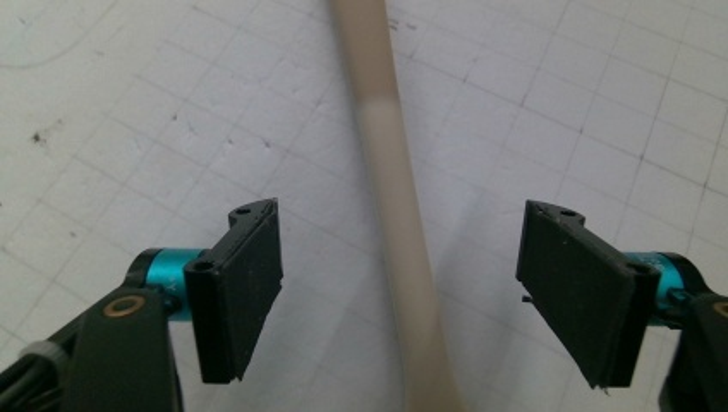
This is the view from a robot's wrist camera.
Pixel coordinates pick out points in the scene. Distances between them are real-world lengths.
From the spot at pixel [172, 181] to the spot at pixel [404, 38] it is 10.8 cm.
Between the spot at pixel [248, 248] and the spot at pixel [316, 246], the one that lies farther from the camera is the spot at pixel [316, 246].
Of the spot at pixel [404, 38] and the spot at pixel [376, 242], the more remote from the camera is the spot at pixel [404, 38].
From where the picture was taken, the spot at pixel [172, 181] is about 13.8 cm away.
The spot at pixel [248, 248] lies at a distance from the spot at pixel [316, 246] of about 5.6 cm.
